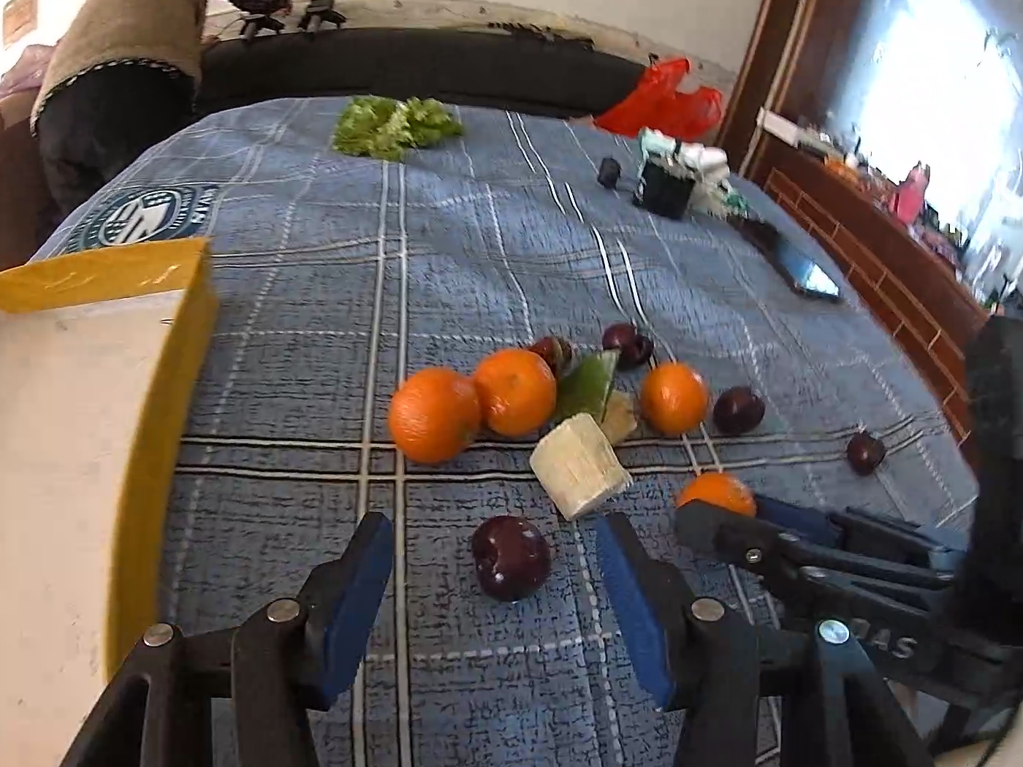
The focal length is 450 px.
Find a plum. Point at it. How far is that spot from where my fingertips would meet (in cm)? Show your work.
Where the fingertips would meet: at (495, 521), depth ≈ 13.1 cm
Plum: at (511, 557), depth ≈ 13.9 cm
Forward = object depth - fingertip depth = 13.9 - 13.1 = 0.8 cm
Right of the fingertips ≈ 0.5 cm
Down from the fingertips ≈ 1.5 cm
Total distance = √(forward² + right² + down²) = √(0.8² + 0.5² + 1.5²) = 1.8 cm
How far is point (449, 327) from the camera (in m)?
0.240
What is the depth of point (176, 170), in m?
0.336
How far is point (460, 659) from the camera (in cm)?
13.3
